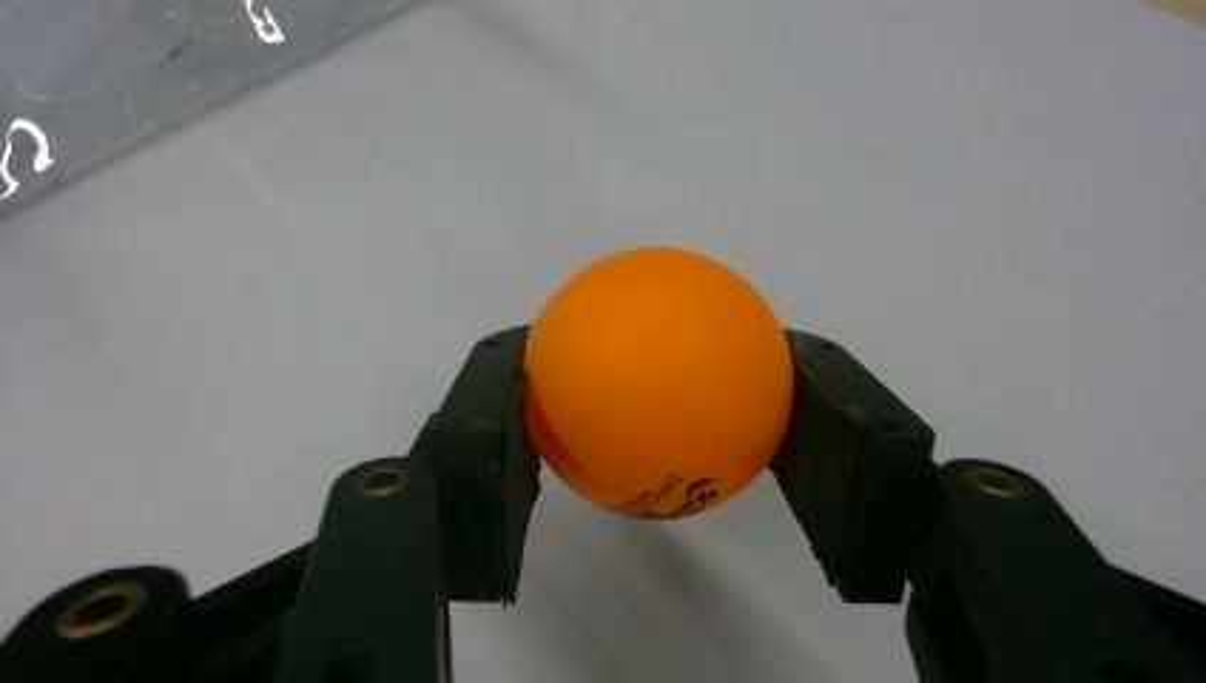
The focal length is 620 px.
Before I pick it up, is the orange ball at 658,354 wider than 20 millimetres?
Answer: yes
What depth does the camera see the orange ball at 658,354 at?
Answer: around 0.071 metres
